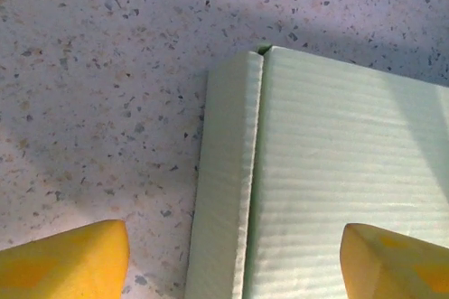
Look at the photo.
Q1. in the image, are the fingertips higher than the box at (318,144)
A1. no

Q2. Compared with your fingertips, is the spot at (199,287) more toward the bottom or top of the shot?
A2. bottom

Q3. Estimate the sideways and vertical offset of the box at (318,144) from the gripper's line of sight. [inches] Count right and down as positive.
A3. (1.1, -0.3)

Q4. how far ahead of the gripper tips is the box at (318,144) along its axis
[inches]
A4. 1.4

